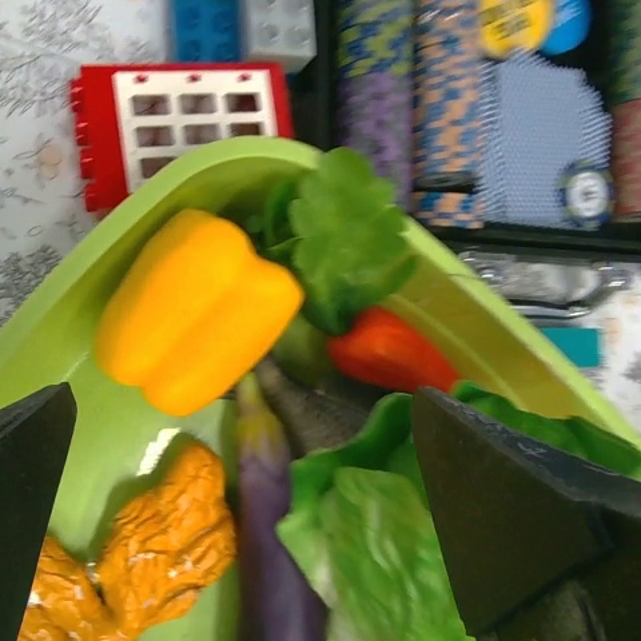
Is the lime-green tray at [219, 179] more or less of a hazard to an arm working on the left side of the view than to one on the right? Return JSON.
Answer: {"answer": "more"}
Imagine wiping the image blank with a sideways stroke beginning at the left border. Does the yellow pepper at [200, 310] vanish ahead of the centre point? Return JSON.
Answer: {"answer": "yes"}
